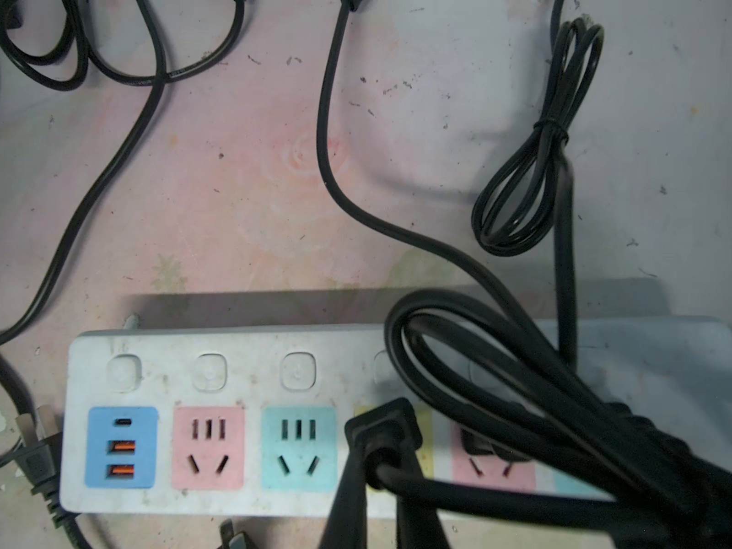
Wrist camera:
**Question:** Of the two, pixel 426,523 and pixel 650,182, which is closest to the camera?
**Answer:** pixel 426,523

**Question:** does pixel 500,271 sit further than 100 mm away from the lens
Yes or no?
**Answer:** yes

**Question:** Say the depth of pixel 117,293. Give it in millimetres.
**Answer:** 185

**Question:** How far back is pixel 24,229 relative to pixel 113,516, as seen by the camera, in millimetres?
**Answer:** 26

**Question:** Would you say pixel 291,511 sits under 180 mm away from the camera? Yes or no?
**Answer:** yes

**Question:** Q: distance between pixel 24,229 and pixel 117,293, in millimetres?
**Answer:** 75

